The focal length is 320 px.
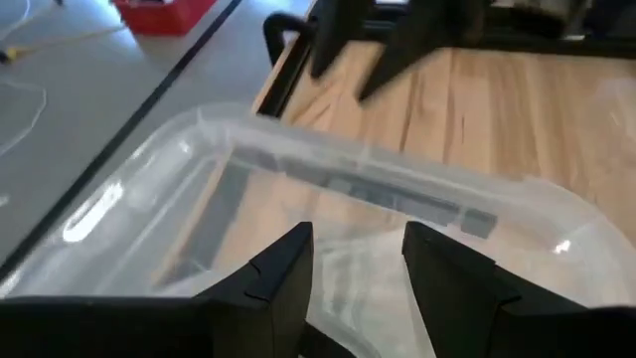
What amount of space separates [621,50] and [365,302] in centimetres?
43.0

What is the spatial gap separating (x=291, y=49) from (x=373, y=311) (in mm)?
354

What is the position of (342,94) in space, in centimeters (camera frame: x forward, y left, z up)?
(40.2, -2.7, 10.9)

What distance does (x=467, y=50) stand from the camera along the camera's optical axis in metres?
0.432

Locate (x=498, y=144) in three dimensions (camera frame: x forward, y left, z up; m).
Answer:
(0.330, -0.183, 0.039)

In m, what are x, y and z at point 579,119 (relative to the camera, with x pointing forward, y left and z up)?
(0.339, -0.276, 0.067)

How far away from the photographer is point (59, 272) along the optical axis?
0.289 meters

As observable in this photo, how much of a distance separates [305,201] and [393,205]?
0.273 feet

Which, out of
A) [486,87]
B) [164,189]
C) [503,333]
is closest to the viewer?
[503,333]

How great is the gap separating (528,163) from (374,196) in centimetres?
15.6

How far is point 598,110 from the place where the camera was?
34.4 cm

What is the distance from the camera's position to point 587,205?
0.917 feet

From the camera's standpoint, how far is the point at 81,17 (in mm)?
2466

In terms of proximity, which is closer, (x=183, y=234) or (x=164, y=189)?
(x=183, y=234)

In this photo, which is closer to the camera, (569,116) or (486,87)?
(569,116)

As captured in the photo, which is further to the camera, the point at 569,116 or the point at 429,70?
the point at 429,70

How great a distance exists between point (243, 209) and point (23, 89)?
8.072 feet

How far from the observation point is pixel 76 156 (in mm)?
1541

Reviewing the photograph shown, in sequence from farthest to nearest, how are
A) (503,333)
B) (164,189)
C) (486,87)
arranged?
(486,87) → (164,189) → (503,333)

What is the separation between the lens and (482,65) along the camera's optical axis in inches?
16.15

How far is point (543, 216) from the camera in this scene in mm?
278

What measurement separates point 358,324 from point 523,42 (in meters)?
0.406

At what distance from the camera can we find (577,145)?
0.319 metres
